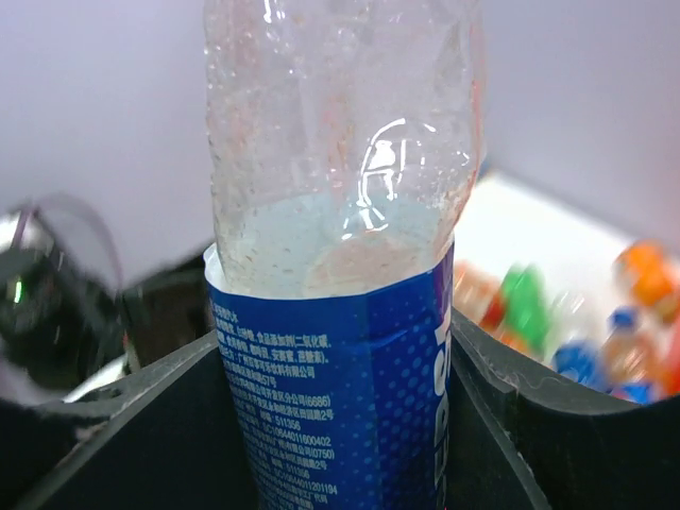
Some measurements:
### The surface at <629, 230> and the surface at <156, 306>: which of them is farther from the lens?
the surface at <629, 230>

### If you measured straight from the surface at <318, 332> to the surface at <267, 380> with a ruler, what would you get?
0.015 m

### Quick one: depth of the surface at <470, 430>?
0.093 m

